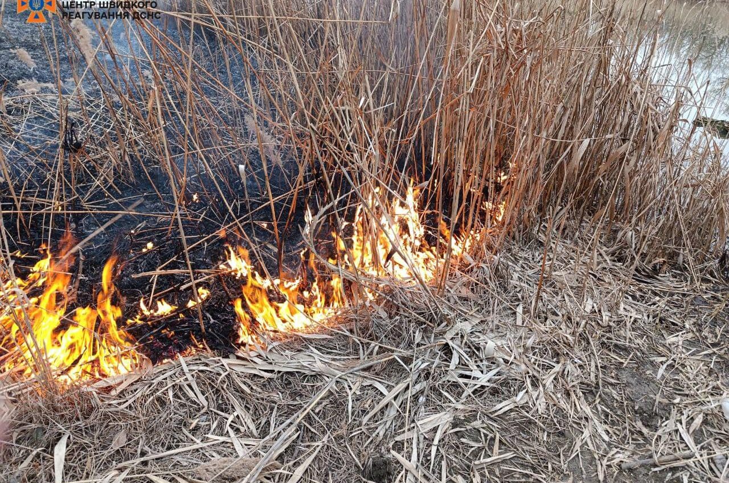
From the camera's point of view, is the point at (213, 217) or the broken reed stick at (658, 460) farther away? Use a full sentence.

Looking at the broken reed stick at (658, 460) and the point at (213, 217), the one further back is the point at (213, 217).

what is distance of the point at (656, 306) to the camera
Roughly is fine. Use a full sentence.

The distance between the lens and the point at (656, 306) is 201cm.

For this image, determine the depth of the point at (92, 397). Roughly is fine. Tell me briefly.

The point at (92, 397) lies at roughly 161cm from the camera.

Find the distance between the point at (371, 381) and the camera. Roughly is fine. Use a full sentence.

Along the camera's viewing axis, the point at (371, 381) is 170cm out.

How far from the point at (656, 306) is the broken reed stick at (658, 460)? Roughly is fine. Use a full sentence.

The distance separating the broken reed stick at (658, 460) and the point at (656, 306) is roughly 66cm.

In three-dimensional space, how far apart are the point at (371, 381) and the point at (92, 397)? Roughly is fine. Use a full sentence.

From the point at (371, 381) to the point at (92, 397) it is 83cm.

